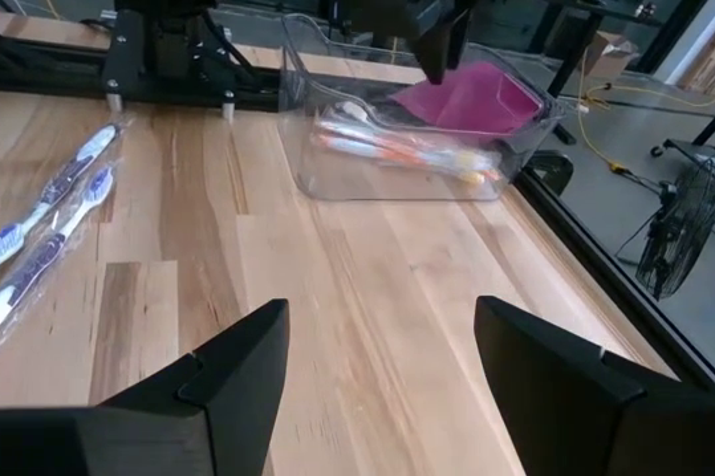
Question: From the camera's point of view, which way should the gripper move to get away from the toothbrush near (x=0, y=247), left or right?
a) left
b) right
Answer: b

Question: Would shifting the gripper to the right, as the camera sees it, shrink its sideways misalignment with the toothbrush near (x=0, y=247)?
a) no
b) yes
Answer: a

